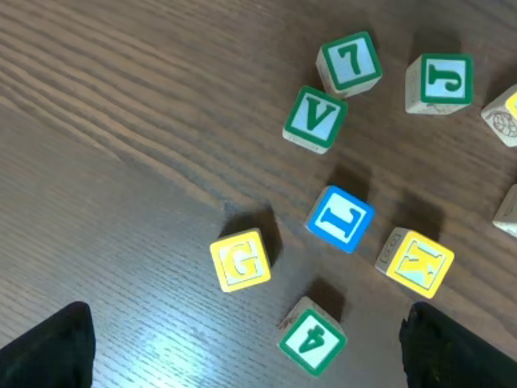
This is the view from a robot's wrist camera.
Which side of the cube near 349,66, left or right in the camera view, faces away from the yellow block near 239,256?
1. right 2. left
-> 1
If the yellow block near 239,256 is nudged a bit to the left in the camera view, does the horizontal gap between it and the cube near 349,66 shrink?
1. no 2. yes
-> 1
